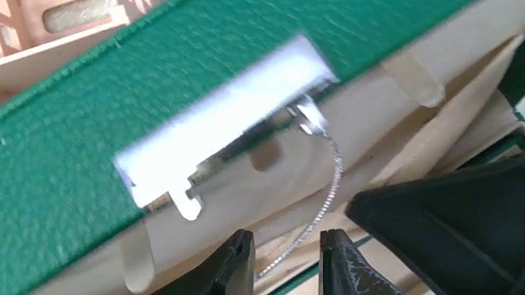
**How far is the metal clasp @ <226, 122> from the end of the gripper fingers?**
The straight-line distance between the gripper tips and the metal clasp @ <226, 122> is 9.1 centimeters.

